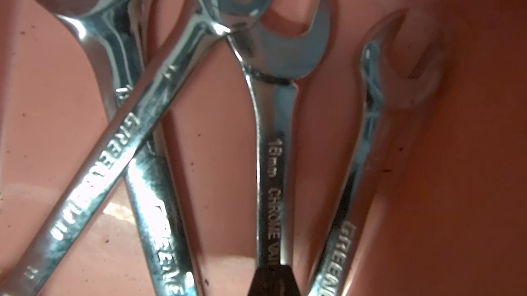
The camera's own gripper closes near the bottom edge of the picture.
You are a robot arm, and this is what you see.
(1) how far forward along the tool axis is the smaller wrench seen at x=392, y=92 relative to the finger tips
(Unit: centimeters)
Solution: Roughly 2.7 cm
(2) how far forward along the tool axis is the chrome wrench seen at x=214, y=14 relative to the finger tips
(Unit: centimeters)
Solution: Roughly 2.2 cm
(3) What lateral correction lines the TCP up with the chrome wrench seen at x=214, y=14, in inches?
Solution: 0.7 in to the left
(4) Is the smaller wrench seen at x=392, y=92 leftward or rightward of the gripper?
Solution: Right
